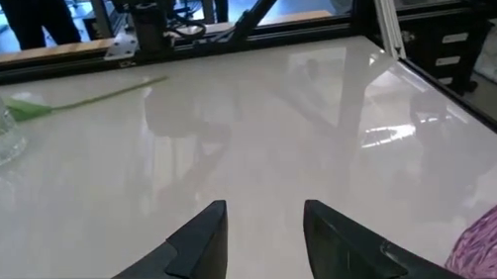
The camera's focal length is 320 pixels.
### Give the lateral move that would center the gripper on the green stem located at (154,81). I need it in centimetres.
13.5 centimeters left

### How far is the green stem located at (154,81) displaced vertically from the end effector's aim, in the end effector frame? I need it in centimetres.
0.2 centimeters up

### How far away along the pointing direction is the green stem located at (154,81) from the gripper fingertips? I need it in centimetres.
40.3 centimeters

